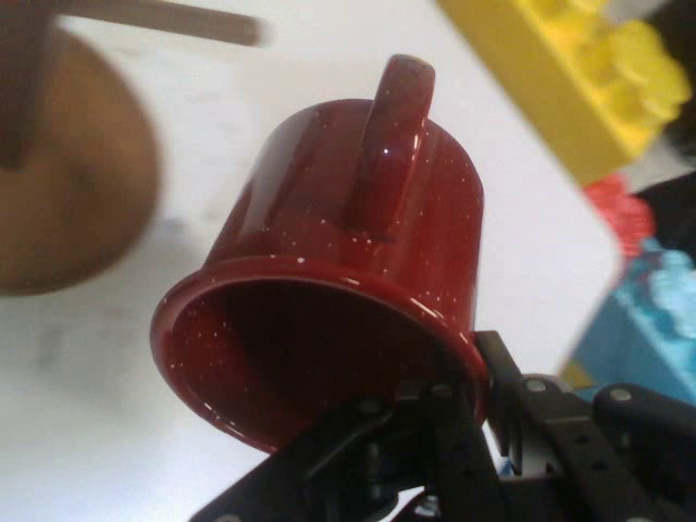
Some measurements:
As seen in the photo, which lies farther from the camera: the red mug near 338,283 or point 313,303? point 313,303
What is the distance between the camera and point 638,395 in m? 0.134
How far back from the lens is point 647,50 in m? 0.776
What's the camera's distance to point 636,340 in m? 0.942
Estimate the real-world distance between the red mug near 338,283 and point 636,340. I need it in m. 0.907
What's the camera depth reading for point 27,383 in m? 0.289
